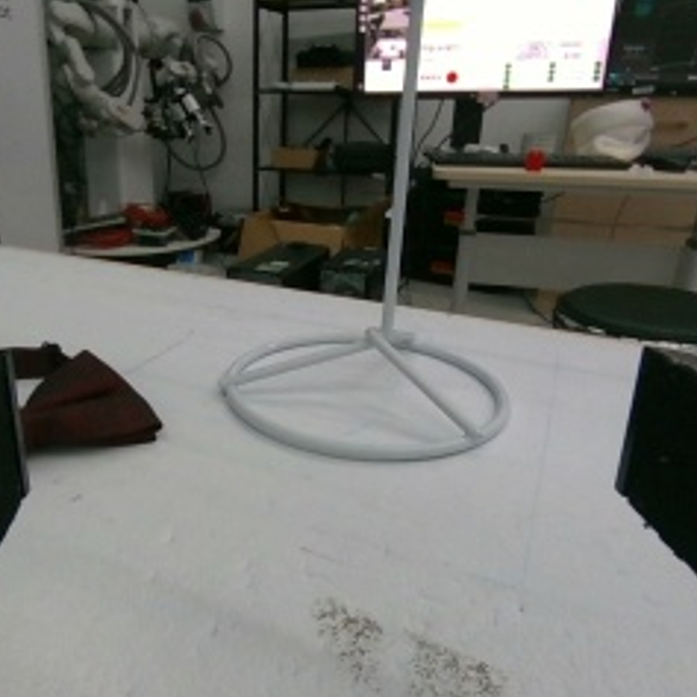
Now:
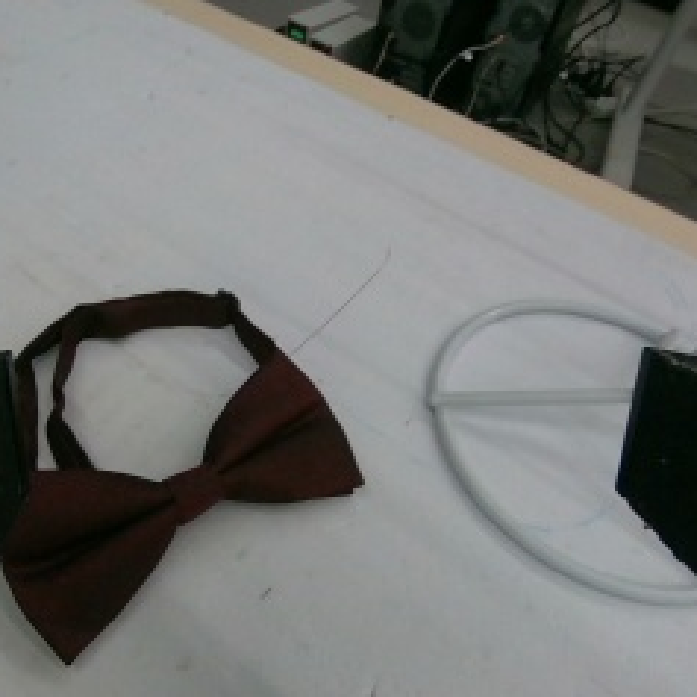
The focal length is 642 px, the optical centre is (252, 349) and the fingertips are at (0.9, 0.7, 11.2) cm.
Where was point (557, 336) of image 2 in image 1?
[326, 353]
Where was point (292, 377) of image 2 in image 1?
[97, 365]
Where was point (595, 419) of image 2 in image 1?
[359, 385]
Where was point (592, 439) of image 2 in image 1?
[356, 394]
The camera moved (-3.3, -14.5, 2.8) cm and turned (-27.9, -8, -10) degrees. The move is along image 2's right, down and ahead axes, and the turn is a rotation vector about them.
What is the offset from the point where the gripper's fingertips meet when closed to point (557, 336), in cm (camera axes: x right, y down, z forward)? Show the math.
In image 1: (326, 353)
Lens distortion: small
Corrected for the turn = (326, 353) rotated by (27.9, 8, 10) degrees = (464, 35)
Disparity in y = 35 - 336 = -301 px
Pixels from centre = 35 - 349 = -314 px
Depth = (focal length · move down - pixels from centre · move ahead) / disparity = (642 · (-14.5) - (-314) · 2.8) / (-301) = (-9309 - (-879.2)) / (-301) = -8429.8 / (-301) = 28.0 cm
Right of the camera = (x - centre x) · depth / focal length = (557 - 252) · 28.0 / 642 = 13.3 cm
Down from the camera = (y - centre y) · depth / focal length = (336 - 349) · 28.0 / 642 = -0.6 cm
Offset = (right, down, depth) - fingertips = (13.3, -0.6, 28.0) - (0.9, 0.7, 11.2) = (12.4, -1.3, 16.8) cm
If I closed now, would that point be between the fingertips? no
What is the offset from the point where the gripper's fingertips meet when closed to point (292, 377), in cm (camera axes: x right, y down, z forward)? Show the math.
In image 1: (97, 365)
Lens distortion: small
Corrected for the turn = (97, 365) rotated by (27.9, 8, 10) degrees = (207, 11)
Disparity in y = 11 - 377 = -366 px
Pixels from centre = 11 - 349 = -338 px
Depth = (focal length · move down - pixels from centre · move ahead) / disparity = (642 · (-14.5) - (-338) · 2.8) / (-366) = (-9309 - (-946.4)) / (-366) = -8362.6 / (-366) = 22.8 cm
Right of the camera = (x - centre x) · depth / focal length = (292 - 252) · 22.8 / 642 = 1.4 cm
Down from the camera = (y - centre y) · depth / focal length = (377 - 349) · 22.8 / 642 = 1.0 cm
Offset = (right, down, depth) - fingertips = (1.4, 1.0, 22.8) - (0.9, 0.7, 11.2) = (0.5, 0.3, 11.6) cm
If I closed now, would that point be between the fingertips? no
